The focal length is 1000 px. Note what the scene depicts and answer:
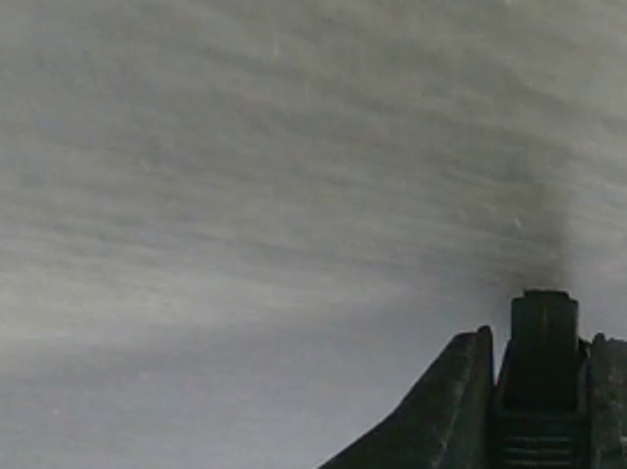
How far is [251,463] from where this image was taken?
0.822 ft

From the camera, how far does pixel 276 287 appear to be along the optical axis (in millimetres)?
160

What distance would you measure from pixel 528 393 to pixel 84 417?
0.11m

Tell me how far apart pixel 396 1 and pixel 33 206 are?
0.188 ft

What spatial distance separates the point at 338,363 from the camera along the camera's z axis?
0.635 feet

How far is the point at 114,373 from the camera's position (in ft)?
0.62

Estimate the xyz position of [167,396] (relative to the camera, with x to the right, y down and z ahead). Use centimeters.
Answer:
(-2.6, 3.1, 20.2)

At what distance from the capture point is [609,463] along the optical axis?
9.1cm

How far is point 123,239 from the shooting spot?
14.4 centimetres

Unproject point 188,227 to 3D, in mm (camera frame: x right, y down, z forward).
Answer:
(-16, -1, 141)

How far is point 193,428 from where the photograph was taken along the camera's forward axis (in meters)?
0.22

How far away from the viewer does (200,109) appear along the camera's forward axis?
117 mm

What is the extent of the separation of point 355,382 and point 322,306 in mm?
41

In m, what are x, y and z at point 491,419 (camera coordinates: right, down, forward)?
(0.022, 0.023, 0.123)

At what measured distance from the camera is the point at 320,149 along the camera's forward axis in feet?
0.41
